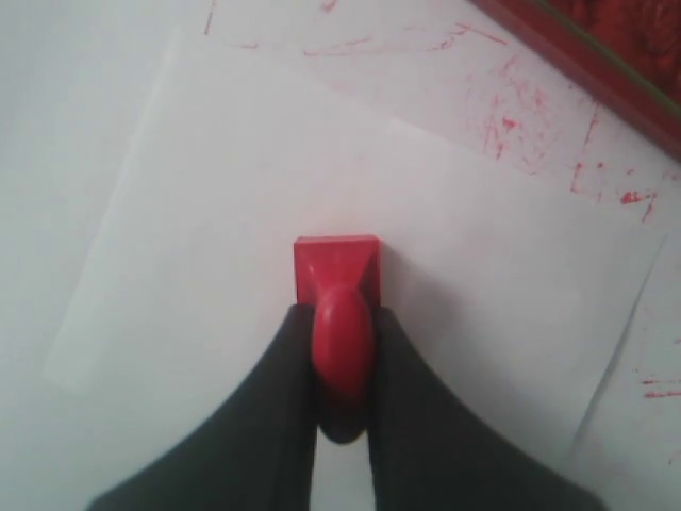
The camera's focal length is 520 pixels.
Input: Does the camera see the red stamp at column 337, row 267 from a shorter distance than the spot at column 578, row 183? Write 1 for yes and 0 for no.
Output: 1
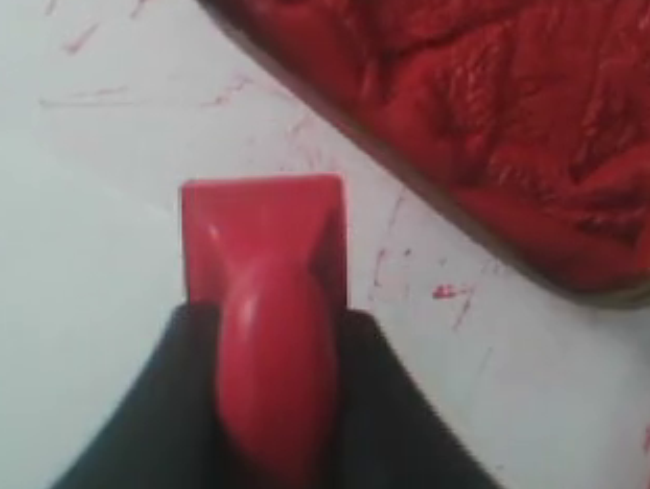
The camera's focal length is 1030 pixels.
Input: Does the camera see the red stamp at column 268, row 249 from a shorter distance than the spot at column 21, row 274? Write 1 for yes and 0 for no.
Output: 1
